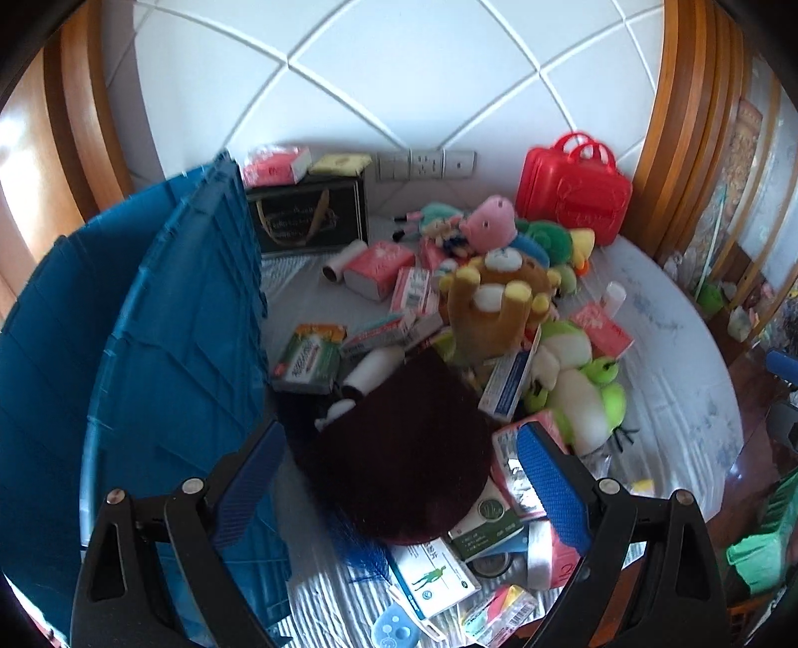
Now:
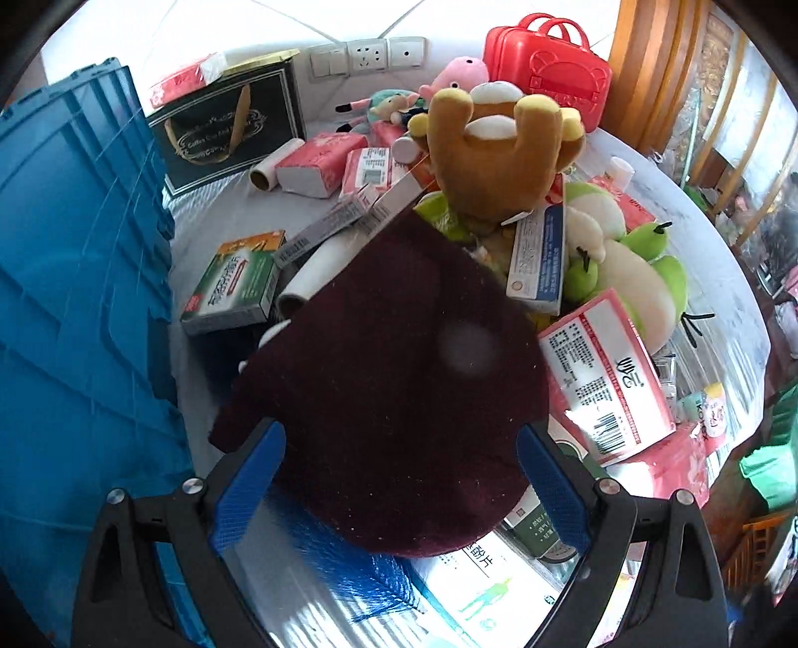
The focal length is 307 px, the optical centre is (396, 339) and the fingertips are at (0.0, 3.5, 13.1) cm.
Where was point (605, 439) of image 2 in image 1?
[525, 502]
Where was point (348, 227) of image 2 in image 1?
[391, 343]
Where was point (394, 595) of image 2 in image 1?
[376, 570]
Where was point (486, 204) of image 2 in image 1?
[476, 350]
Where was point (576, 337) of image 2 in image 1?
[513, 439]
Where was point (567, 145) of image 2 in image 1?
[536, 315]
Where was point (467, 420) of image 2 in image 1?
[436, 474]
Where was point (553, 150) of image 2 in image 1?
[521, 324]
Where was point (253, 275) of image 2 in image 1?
[324, 361]
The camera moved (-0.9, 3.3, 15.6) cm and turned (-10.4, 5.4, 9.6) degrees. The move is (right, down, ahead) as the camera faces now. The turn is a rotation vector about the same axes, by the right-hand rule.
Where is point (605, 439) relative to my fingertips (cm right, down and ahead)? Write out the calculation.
In image 1: (525, 502)
Lens distortion: too large to triangulate
Depth by eye ≈ 17.1 cm
Right of the camera ≈ 14.7 cm
Down from the camera ≈ 7.0 cm
Offset = (right, down, depth) − fingertips = (14.7, 7.0, 17.1) − (0.0, 3.5, 13.1) = (14.7, 3.5, 4.0) cm
Is that point where the fingertips would close? no
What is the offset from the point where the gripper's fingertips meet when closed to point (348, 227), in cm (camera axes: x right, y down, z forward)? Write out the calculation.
In image 1: (391, 343)
Lens distortion: too large to triangulate
Depth by eye ≈ 25.9 cm
Right of the camera ≈ -4.3 cm
Down from the camera ≈ -10.0 cm
Offset = (right, down, depth) − fingertips = (-4.3, -10.0, 25.9) − (0.0, 3.5, 13.1) = (-4.3, -13.5, 12.8) cm
Is that point where the fingertips would close? no
